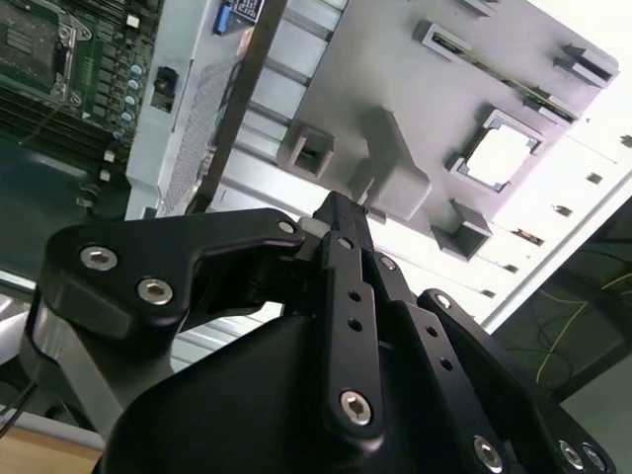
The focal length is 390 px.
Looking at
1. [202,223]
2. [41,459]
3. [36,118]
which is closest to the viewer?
[202,223]

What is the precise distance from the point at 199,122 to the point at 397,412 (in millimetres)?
217

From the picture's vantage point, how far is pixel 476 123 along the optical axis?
1.107 ft

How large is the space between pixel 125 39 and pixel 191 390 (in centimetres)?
32.4

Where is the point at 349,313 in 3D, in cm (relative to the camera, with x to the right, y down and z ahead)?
(0.8, 1.7, 8.5)

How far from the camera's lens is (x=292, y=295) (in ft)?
0.370

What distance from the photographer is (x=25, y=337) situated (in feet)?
0.259

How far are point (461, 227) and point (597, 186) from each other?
13.2 cm

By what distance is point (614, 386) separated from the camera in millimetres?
1621

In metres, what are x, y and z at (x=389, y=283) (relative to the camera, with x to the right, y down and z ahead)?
(0.022, 0.014, 0.114)

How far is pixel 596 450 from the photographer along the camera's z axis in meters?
0.081

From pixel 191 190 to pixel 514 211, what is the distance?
31.0 centimetres

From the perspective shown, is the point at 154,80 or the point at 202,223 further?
the point at 154,80

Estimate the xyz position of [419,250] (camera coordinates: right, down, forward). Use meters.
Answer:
(0.111, 0.016, 0.416)

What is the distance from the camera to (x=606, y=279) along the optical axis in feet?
4.614

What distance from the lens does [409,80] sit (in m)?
0.322

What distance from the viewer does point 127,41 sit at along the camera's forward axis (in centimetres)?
30.2

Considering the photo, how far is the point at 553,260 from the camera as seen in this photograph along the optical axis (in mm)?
417

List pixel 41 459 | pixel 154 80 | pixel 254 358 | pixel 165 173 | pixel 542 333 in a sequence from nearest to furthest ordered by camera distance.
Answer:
pixel 254 358
pixel 154 80
pixel 165 173
pixel 41 459
pixel 542 333

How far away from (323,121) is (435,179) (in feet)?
0.388

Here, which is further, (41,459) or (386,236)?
(41,459)

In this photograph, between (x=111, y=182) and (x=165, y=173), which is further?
(x=111, y=182)
